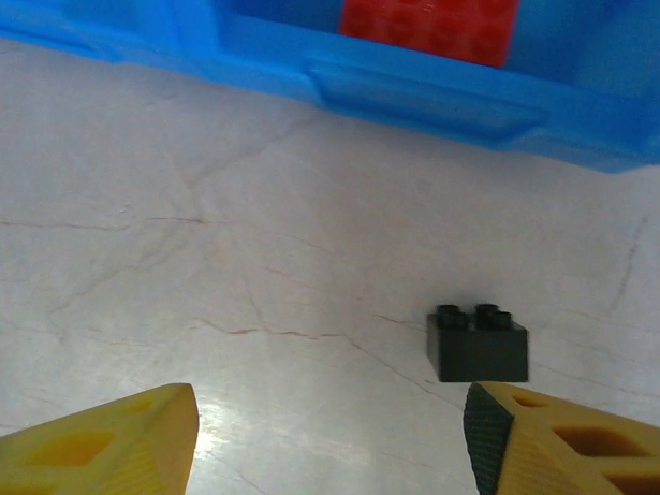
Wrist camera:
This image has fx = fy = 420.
<question>what is distance of the blue tray at pixel (416, 96) to the camera
Round it.</question>
<answer>Around 0.13 m</answer>
<question>depth of the spot at pixel (433, 256)
Round it.</question>
<answer>Around 0.18 m</answer>
<question>What's the distance to the spot at pixel (598, 114) from the camera position? Round it.</question>
<answer>Around 0.12 m</answer>
